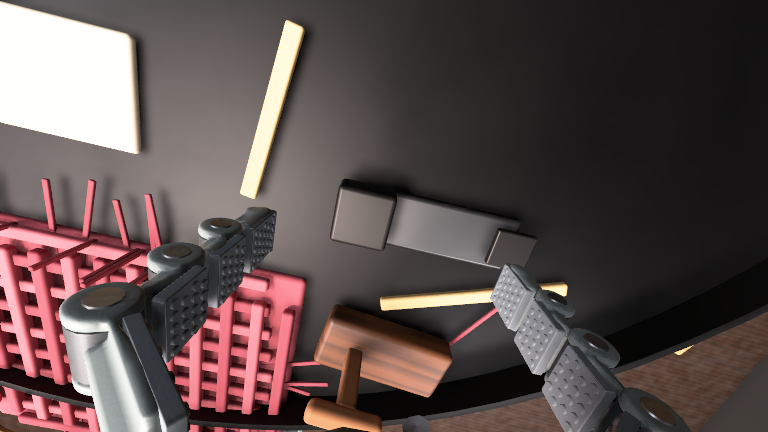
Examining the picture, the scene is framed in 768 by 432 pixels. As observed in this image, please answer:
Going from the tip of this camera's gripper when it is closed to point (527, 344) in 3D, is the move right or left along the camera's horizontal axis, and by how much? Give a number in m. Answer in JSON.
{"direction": "right", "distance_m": 0.056}

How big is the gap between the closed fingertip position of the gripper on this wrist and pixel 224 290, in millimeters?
74

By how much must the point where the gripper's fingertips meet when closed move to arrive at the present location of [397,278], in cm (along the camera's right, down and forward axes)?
(1.1, 4.1, 13.6)

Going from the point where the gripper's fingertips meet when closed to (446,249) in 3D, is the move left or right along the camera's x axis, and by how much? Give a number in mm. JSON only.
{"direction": "right", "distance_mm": 53}

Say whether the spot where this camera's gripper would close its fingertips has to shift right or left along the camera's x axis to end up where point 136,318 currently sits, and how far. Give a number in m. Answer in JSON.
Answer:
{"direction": "left", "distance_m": 0.060}

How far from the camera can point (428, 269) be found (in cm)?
28.0

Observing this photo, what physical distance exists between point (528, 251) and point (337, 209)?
0.165m

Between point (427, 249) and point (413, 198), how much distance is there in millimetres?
49

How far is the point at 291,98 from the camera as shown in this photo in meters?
0.230

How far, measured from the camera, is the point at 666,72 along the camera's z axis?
21.7cm

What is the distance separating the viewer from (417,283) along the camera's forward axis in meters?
0.286

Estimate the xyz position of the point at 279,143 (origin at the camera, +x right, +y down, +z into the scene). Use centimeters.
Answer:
(-8.7, -6.1, 24.2)

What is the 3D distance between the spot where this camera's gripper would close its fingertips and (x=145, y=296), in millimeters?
97

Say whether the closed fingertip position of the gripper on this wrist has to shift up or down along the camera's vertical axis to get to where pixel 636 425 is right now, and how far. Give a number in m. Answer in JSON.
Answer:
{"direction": "down", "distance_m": 0.032}

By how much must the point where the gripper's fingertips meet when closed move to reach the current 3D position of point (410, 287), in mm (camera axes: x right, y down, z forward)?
(24, 50, 139)

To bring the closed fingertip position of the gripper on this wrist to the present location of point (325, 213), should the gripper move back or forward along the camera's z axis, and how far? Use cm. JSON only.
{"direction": "forward", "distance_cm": 11.5}

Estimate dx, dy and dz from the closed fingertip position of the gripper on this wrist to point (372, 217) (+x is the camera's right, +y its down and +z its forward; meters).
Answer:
(-0.012, -0.019, 0.085)

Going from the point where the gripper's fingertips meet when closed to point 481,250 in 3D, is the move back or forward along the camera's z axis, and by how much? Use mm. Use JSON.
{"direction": "forward", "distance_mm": 110}

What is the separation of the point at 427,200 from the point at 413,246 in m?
0.044

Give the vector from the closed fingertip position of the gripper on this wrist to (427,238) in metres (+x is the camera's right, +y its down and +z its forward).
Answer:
(0.036, -0.001, 0.107)
